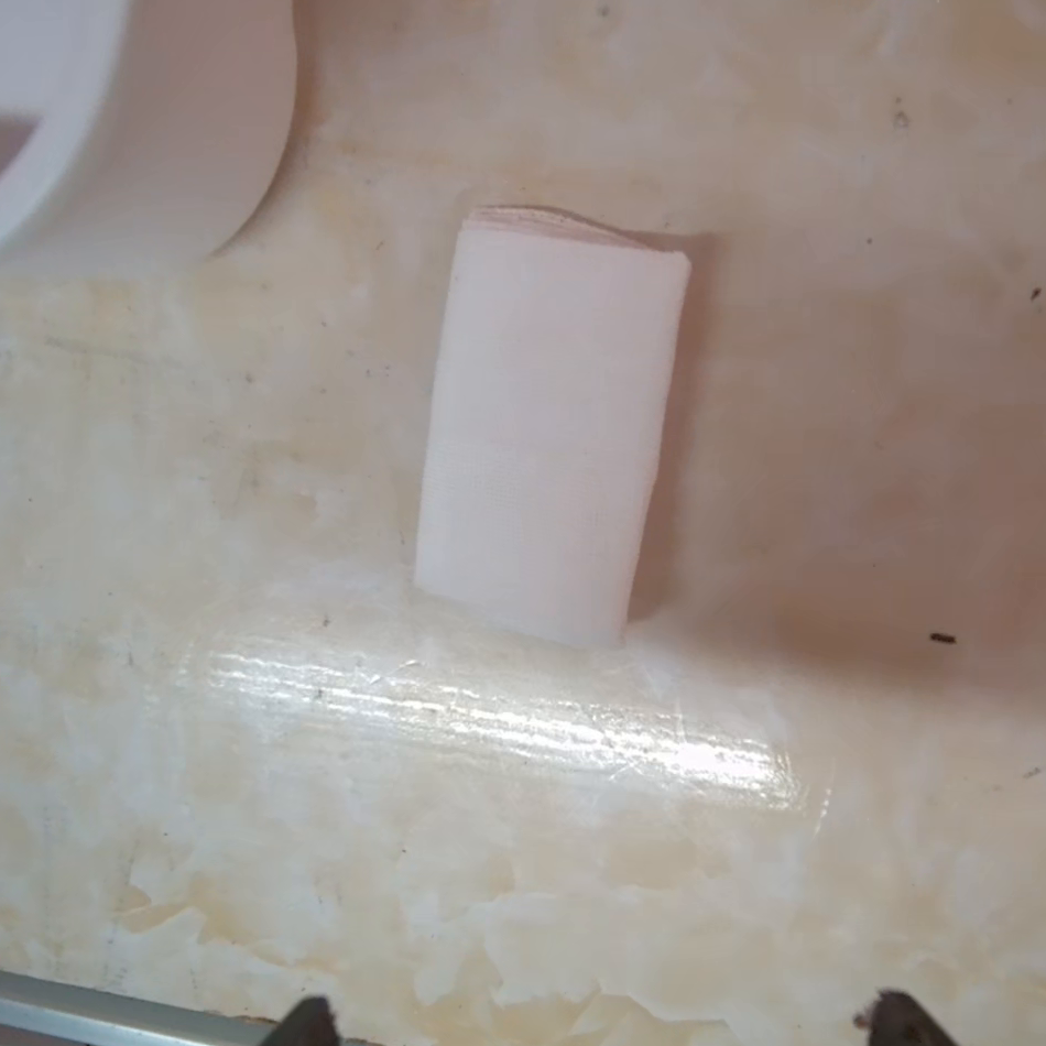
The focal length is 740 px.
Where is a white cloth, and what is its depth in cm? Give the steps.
Pixel: (565, 300)
Endpoints: (432, 406), (660, 444)
Size in the image = sqrt((660 - 432)^2 + (444 - 406)^2) = 231 px
True size: about 5.0 cm
Depth = focal length * true size / size in the image = 740 * 5.0 / 231 = 16.0 cm
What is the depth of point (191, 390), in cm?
16.8
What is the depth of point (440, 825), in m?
0.186
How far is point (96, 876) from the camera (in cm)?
20.0
